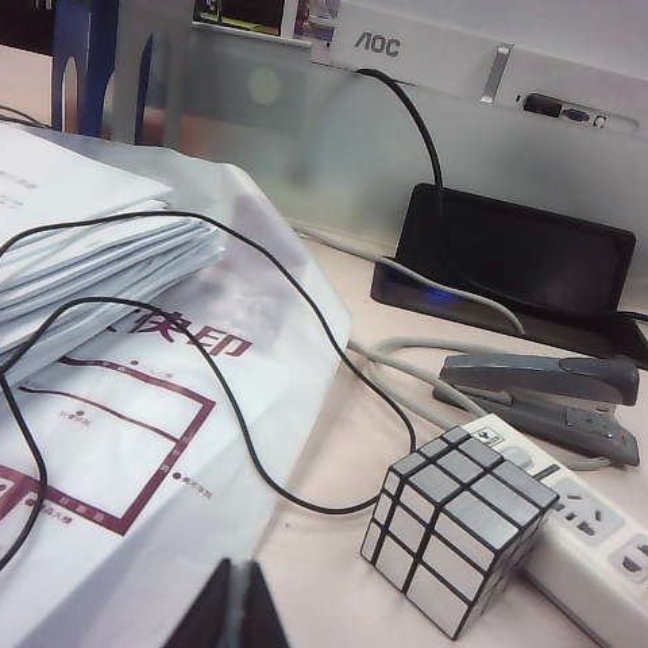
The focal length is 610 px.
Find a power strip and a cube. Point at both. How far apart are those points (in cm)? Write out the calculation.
Power strip: at (594, 560), depth ~ 27.8 cm
Cube: at (459, 513), depth ~ 25.5 cm
Difference across the image ~ 7.2 cm
Depth difference = 27.8 - 25.5 = 2.3 cm
Straight-line distance = sqrt(difference across the image**2 + depth difference**2) = sqrt(7.2**2 + 2.3**2) = 7.6 cm
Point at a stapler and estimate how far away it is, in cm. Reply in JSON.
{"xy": [555, 398], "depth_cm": 40.6}
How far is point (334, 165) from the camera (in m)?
0.650
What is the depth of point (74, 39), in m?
0.494
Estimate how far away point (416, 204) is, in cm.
62.7
